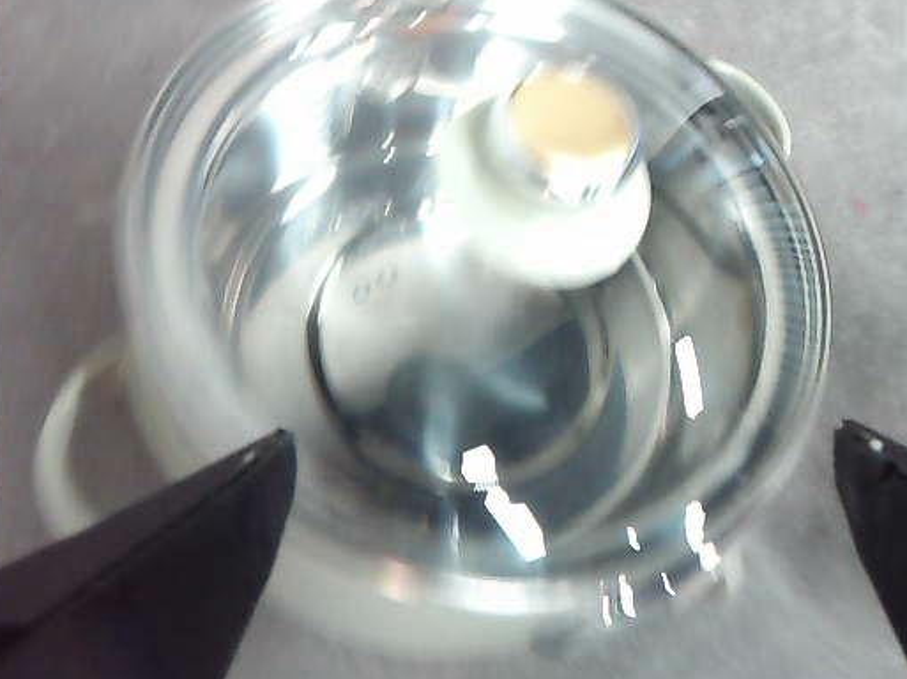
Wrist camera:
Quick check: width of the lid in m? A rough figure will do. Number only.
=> 0.23
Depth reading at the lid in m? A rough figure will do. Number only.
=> 0.24
